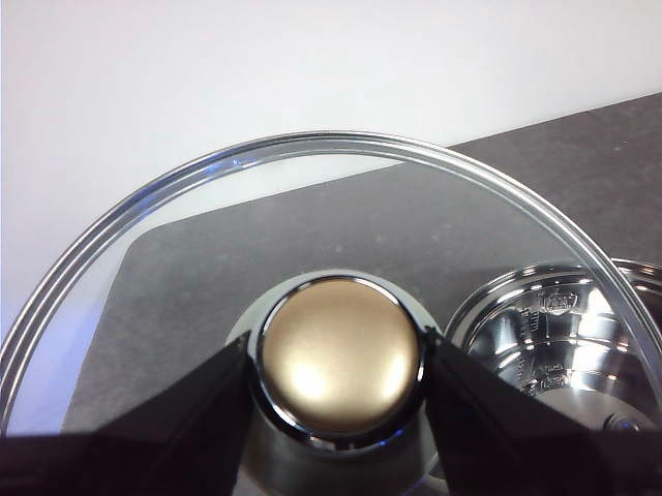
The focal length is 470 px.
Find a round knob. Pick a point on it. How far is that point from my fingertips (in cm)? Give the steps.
Where the fingertips would meet: at (342, 361), depth ≈ 12.3 cm
Round knob: at (341, 357), depth ≈ 10.5 cm
Ahead = object depth − fingertip depth = 10.5 − 12.3 = -1.8 cm
Right of the fingertips ≈ 0.0 cm
Down from the fingertips ≈ -0.5 cm
Straight-line distance = √(ahead² + right² + down²) = √((-1.8)² + 0.0² + (-0.5)²) = 1.9 cm
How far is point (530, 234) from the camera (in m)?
0.653
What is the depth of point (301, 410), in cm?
10.0
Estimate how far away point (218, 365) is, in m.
0.106
